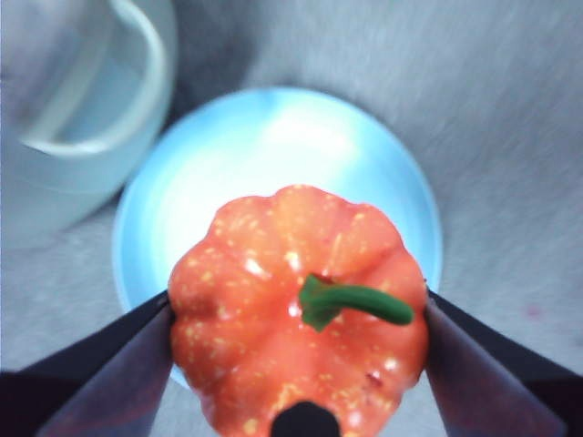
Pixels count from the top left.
Between the surface at x=267, y=381 and the surface at x=72, y=258, what's the distance? [mm]
About 242mm.
Between the surface at x=219, y=344 and the surface at x=421, y=157, what's the distance? [mm]
About 227mm.
Between the surface at x=12, y=227 and the surface at x=260, y=327, what's the distance? [mm]
About 173mm.
Determine whether the surface at x=219, y=344 or the surface at x=421, y=157 is closer to the camera.
The surface at x=219, y=344.
In terms of distance from the camera, does the surface at x=72, y=258 exceed the surface at x=267, y=381? Return a boolean.
true
